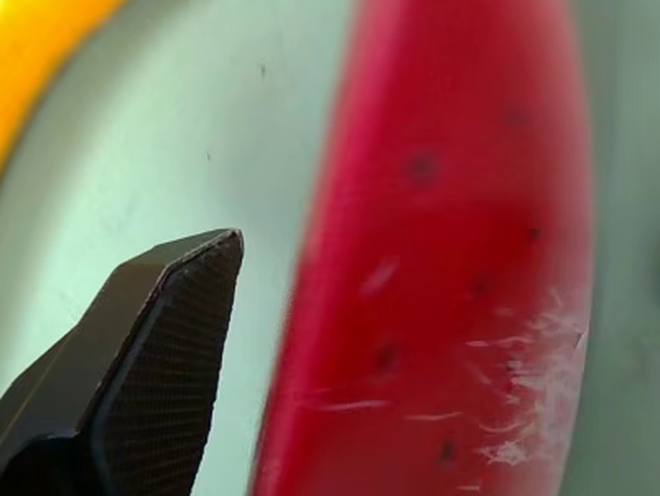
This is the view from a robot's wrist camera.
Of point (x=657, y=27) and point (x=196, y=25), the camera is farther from point (x=196, y=25).
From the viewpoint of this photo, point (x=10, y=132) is 13.0 cm away.
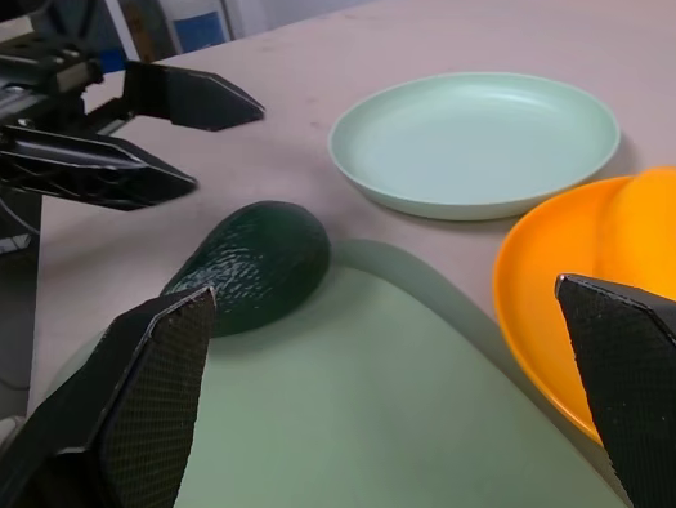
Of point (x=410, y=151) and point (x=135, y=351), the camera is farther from point (x=410, y=151).
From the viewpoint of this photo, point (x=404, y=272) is 27.7 cm away.
